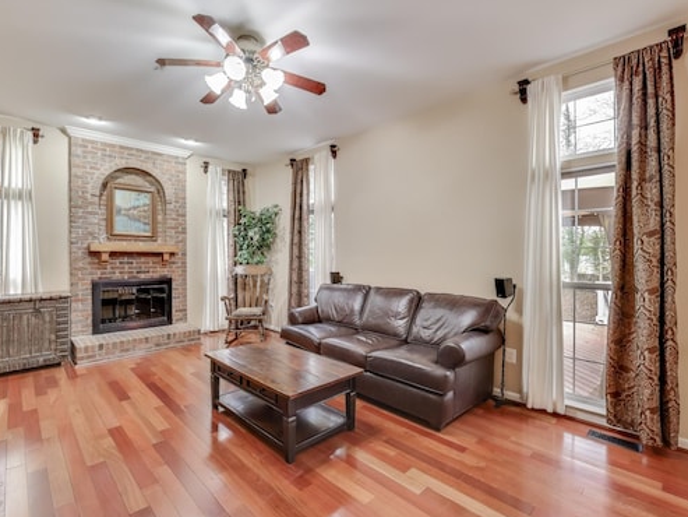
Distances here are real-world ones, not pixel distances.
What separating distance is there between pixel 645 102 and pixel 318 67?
234 cm

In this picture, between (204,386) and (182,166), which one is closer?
(204,386)

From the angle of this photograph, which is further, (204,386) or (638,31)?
(204,386)

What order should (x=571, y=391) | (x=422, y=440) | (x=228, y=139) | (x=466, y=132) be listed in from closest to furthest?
(x=422, y=440) < (x=571, y=391) < (x=466, y=132) < (x=228, y=139)

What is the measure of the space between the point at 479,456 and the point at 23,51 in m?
4.38

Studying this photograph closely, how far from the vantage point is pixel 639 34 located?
2.65 meters

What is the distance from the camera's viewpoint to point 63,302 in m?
3.74

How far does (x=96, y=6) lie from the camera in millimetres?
2107

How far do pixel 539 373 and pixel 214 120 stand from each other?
13.5 ft

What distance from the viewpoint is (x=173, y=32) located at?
2.39 m

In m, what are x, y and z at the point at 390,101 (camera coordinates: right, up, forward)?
(0.44, 1.58, 3.62)

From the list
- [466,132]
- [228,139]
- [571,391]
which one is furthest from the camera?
[228,139]

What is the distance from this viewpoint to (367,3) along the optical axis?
220 centimetres

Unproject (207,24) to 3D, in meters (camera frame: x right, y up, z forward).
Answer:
(-0.78, 1.32, 1.95)

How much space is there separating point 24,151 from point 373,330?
4524mm

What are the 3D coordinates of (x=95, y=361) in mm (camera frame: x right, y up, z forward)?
(-2874, -1182, 3778)

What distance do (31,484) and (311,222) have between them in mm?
3971

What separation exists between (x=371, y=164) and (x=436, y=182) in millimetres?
931

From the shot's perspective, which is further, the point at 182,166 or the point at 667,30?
the point at 182,166

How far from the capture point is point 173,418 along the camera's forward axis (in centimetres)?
261

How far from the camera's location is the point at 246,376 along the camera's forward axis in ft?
7.82

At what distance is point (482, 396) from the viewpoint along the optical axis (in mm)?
3099

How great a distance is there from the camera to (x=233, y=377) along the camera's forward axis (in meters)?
2.57
